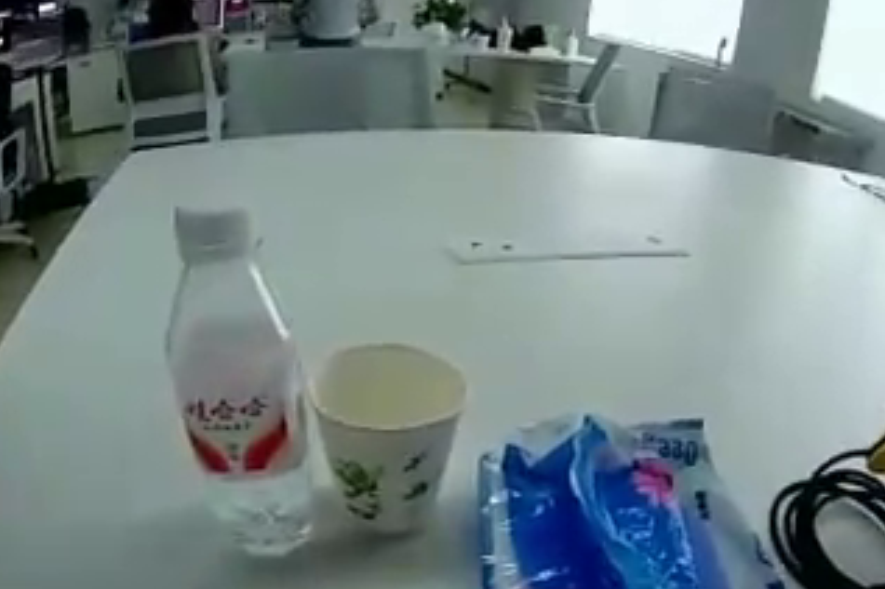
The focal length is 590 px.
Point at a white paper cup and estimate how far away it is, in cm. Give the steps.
Location: (389, 400)
Opposite edges: (353, 515), (402, 344)
Size in pixels = sqrt((402 - 353)^2 + (515 - 344)^2) = 178 px
Real size ≈ 9.0 cm
Depth = focal length * real size / size in pixels = 590 * 9.0 / 178 = 29.8 cm
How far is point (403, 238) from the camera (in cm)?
61.4
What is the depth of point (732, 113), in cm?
204.6
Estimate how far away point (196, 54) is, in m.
2.066
